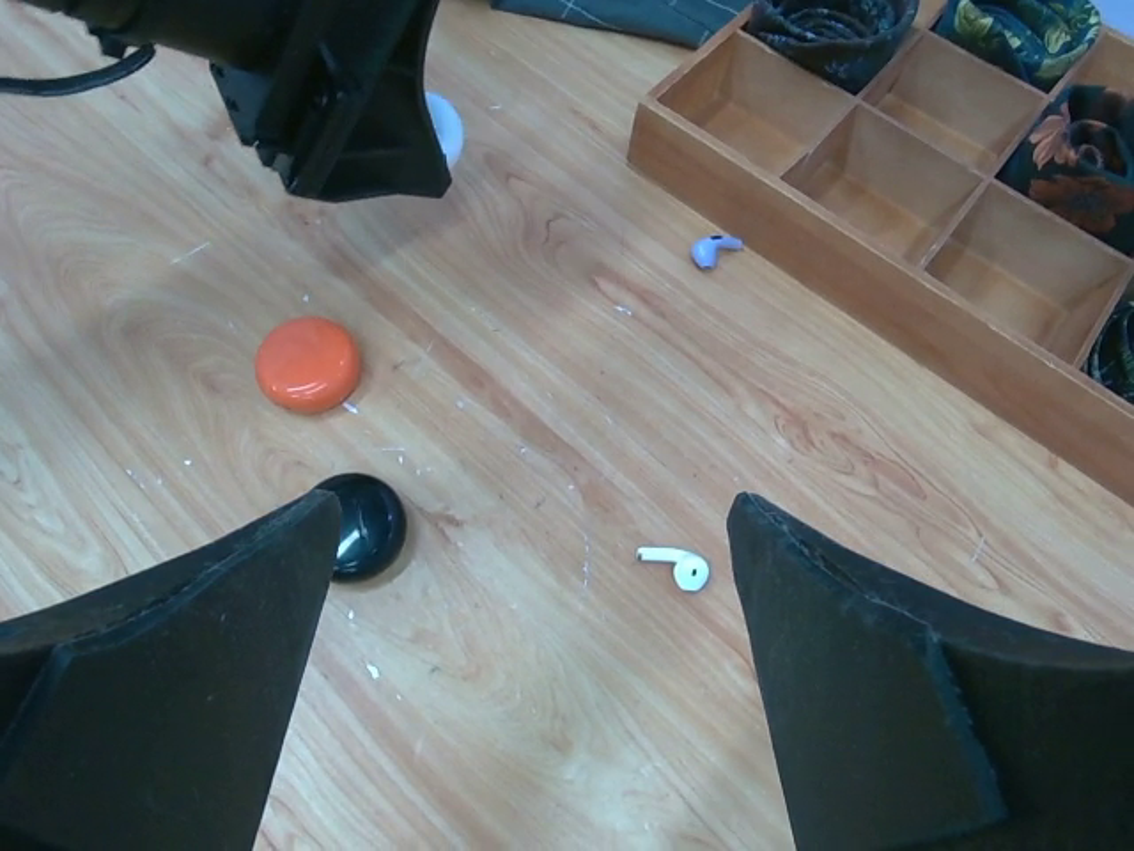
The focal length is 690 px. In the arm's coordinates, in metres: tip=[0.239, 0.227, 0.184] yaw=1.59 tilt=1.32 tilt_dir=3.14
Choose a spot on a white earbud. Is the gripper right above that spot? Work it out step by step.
White earbud: pixel (691, 568)
Going straight down, the gripper lands at: (516, 634)
Offset right in the image ≈ 0.080 m
Offset up in the image ≈ 0.029 m
Image right, in the arm's axes = (cos(yaw), sin(yaw)) = (cos(1.59), sin(1.59)) = (-0.019, 1.000)
Image up, in the arm's axes = (-sin(yaw), cos(yaw)) = (-1.000, -0.019)
Move = offset right * image right + offset up * image up = 0.080 * (-0.019, 1.000) + 0.029 * (-1.000, -0.019) = (-0.031, 0.079) m
New position = tip + move = (0.239, 0.227) + (-0.031, 0.079) = (0.208, 0.306) m
Length of the move = sqrt((-0.031)^2 + 0.079^2) = 0.085 m
Lined up (within 0.02 m)? 0.085 >= 0.02, so no
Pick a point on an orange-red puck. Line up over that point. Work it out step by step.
Orange-red puck: pixel (309, 362)
Going straight down, the gripper lands at: (516, 634)
Offset right in the image ≈ -0.103 m
Offset up in the image ≈ 0.121 m
Image right, in the arm's axes = (cos(yaw), sin(yaw)) = (cos(1.59), sin(1.59)) = (-0.019, 1.000)
Image up, in the arm's axes = (-sin(yaw), cos(yaw)) = (-1.000, -0.019)
Move = offset right * image right + offset up * image up = -0.103 * (-0.019, 1.000) + 0.121 * (-1.000, -0.019) = (-0.119, -0.105) m
New position = tip + move = (0.239, 0.227) + (-0.119, -0.105) = (0.120, 0.122) m
Length of the move = sqrt((-0.119)^2 + (-0.105)^2) = 0.159 m
Lined up already (within 0.02 m)? 0.159 >= 0.02, so no
